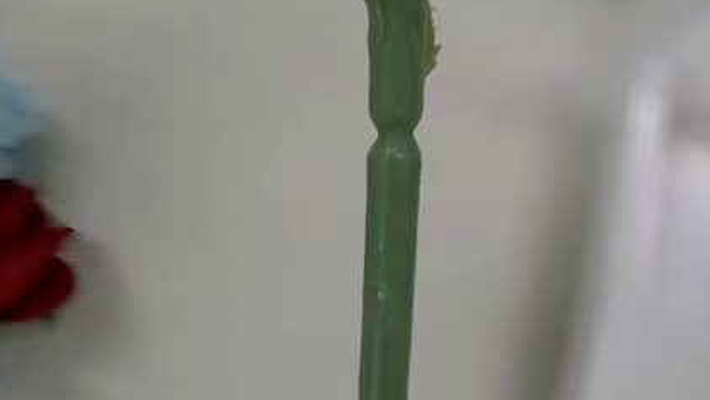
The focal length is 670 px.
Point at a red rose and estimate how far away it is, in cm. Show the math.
Position in the image: (7, 251)
Opposite edges: (16, 183), (16, 321)
Size in pixels = 321 − 183 = 138 px
Actual size ≈ 6.4 cm
Distance = focal length × actual size ÷ size in pixels = 670 × 6.4 ÷ 138 = 31.1 cm
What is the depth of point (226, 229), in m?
0.313
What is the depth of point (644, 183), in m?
0.281
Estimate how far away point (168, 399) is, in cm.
31.4
